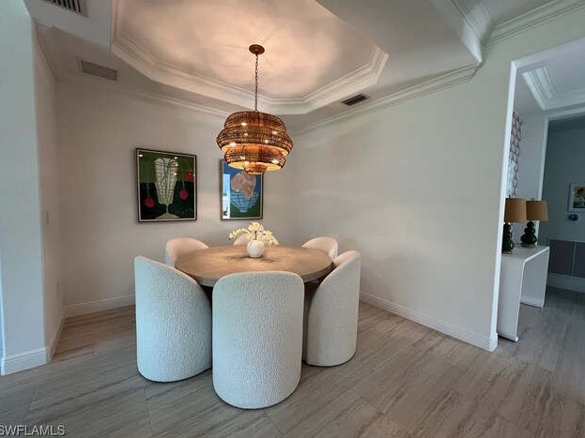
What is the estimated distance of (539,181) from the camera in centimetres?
355

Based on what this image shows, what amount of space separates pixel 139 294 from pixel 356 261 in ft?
5.36

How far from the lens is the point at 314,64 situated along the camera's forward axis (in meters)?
2.61

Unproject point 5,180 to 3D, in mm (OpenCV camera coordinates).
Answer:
(-2049, -274, 1766)

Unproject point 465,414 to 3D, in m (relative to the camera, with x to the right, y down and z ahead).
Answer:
(1.11, 1.25, 1.57)

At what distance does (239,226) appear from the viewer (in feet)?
12.9

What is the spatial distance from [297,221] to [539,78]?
3.62 meters

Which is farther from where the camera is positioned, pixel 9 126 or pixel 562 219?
pixel 562 219

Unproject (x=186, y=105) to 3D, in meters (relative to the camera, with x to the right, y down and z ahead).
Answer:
(-1.41, -1.51, 3.28)

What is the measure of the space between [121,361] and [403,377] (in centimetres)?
227

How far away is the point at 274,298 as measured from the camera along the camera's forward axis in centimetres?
152

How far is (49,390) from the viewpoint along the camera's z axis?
5.59 feet

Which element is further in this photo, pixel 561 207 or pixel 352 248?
pixel 561 207

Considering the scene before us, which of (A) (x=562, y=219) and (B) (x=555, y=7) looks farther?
(A) (x=562, y=219)

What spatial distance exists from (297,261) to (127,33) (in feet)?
8.21

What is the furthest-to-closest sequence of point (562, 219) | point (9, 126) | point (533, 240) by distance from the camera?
point (562, 219)
point (533, 240)
point (9, 126)

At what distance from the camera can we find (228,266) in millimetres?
2041

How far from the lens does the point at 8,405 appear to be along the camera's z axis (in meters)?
1.57

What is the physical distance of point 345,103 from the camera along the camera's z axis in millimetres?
3206

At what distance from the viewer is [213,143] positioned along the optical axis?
11.7 feet

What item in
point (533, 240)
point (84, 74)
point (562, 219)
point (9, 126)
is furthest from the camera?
point (562, 219)

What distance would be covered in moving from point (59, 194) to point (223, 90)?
7.13 feet

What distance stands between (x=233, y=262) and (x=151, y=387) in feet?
3.42
